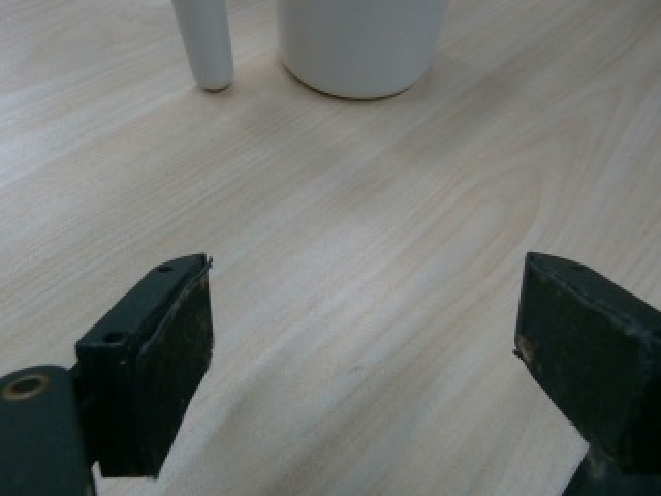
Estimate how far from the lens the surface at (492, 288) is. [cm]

The photo places the surface at (492, 288) at a depth of 14.4 cm.

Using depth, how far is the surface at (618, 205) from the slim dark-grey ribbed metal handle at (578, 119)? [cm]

I can't tell, because I don't see any slim dark-grey ribbed metal handle.

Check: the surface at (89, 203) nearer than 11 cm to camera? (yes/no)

no

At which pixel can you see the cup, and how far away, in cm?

(362, 48), 17.2 cm

